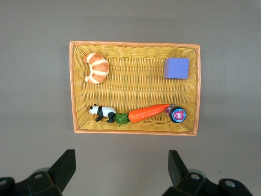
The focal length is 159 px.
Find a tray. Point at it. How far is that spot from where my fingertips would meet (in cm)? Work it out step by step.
Where the fingertips would meet: pixel (121, 159), depth ≈ 16.4 cm
Tray: pixel (74, 81), depth ≈ 49.0 cm
Ahead = object depth - fingertip depth = 49.0 - 16.4 = 32.6 cm
Right of the fingertips ≈ -16.8 cm
Down from the fingertips ≈ -11.8 cm
Distance = √(ahead² + right² + down²) = √(32.6² + (-16.8)² + (-11.8)²) = 38.5 cm
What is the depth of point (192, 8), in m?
0.52
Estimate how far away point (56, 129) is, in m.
0.56
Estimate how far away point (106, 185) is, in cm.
58.8
